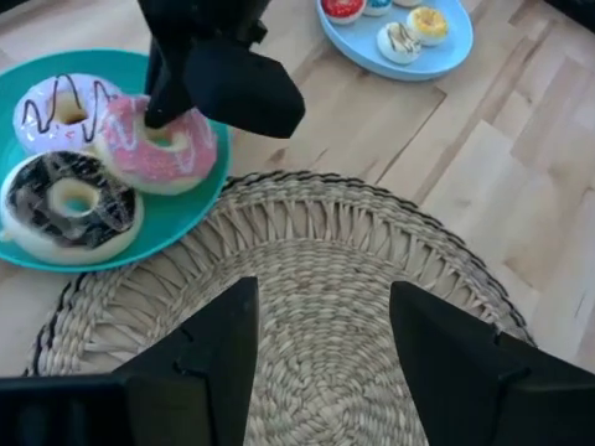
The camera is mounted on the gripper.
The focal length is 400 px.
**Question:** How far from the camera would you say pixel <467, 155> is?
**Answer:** about 40.3 centimeters

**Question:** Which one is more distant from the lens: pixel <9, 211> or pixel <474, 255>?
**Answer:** pixel <474, 255>

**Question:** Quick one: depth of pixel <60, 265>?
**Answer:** about 26.3 centimeters

